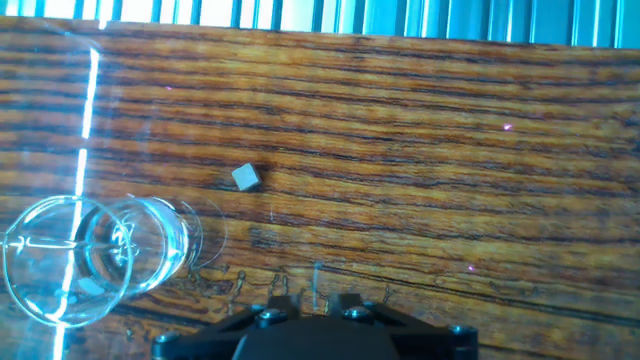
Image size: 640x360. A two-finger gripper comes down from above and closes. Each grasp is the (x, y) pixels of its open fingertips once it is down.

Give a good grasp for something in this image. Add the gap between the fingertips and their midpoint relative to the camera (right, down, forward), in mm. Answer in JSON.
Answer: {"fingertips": [[229, 187], [267, 166]], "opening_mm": 42, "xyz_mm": [-71, 1, 429]}

